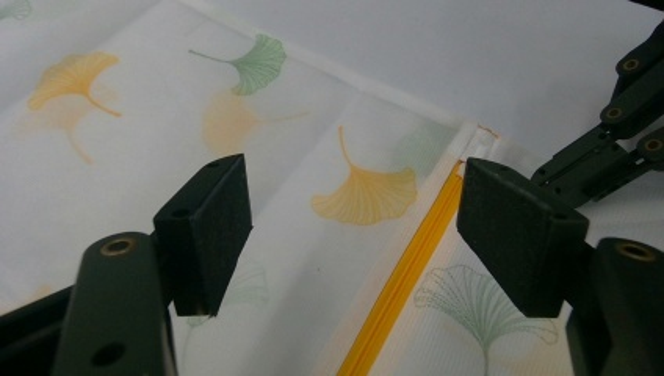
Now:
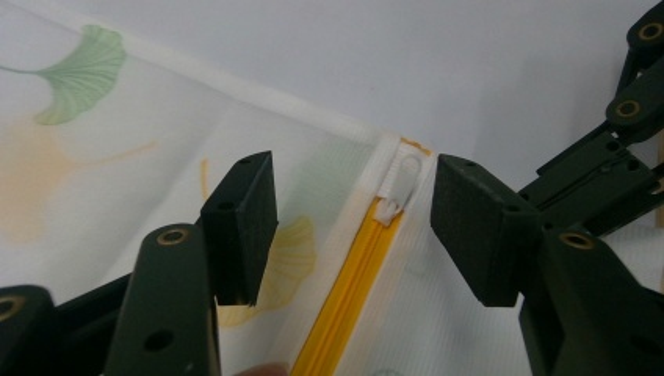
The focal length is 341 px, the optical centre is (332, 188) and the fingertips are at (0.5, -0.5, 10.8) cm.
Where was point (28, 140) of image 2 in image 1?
[227, 103]
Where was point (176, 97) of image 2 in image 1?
[320, 86]
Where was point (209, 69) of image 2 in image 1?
[341, 69]
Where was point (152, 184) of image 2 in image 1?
[306, 139]
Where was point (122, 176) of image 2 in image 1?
[287, 132]
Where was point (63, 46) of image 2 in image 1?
[244, 47]
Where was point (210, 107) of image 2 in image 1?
[343, 93]
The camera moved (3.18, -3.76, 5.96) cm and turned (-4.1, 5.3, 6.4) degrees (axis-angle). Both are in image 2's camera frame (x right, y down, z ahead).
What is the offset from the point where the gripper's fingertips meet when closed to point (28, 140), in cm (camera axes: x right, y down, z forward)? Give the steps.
Same point in image 1: (227, 103)
Lens distortion: small
With the camera's turn undone = (227, 103) rotated by (4.1, -5.3, -6.4) degrees = (178, 88)
Shift in x = 178 - 28 = 150 px
Pixels from centre = 178 - 332 = -154 px
Depth = (focal length · move right - pixels from centre · move ahead) / shift = (341 · 3.18 - (-154) · 5.96) / 150 = (1084.38 - (-917.84)) / 150 = 2002.22 / 150 = 13.3 cm
Right of the camera = (x - centre x) · depth / focal length = (28 - 332) · 13.3 / 341 = -11.9 cm
Down from the camera = (y - centre y) · depth / focal length = (140 - 188) · 13.3 / 341 = -1.9 cm
From the fingertips = (right, down, depth) - fingertips = (-11.9, -1.9, 13.3) - (0.5, -0.5, 10.8) = (-12.4, -1.4, 2.5) cm
If I closed now, would that point be between the fingertips? no
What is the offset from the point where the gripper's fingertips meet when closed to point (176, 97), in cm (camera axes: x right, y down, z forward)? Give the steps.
Same point in image 1: (320, 86)
Lens distortion: small
With the camera's turn undone = (320, 86) rotated by (4.1, -5.3, -6.4) degrees = (274, 62)
Shift in x = 274 - 176 = 98 px
Pixels from centre = 274 - 332 = -58 px
Depth = (focal length · move right - pixels from centre · move ahead) / shift = (341 · 3.18 - (-58) · 5.96) / 98 = (1084.38 - (-345.68)) / 98 = 1430.06 / 98 = 14.6 cm
Right of the camera = (x - centre x) · depth / focal length = (176 - 332) · 14.6 / 341 = -6.7 cm
Down from the camera = (y - centre y) · depth / focal length = (97 - 188) · 14.6 / 341 = -3.9 cm
From the fingertips = (right, down, depth) - fingertips = (-6.7, -3.9, 14.6) - (0.5, -0.5, 10.8) = (-7.2, -3.4, 3.8) cm
If I closed now, would that point be between the fingertips? no
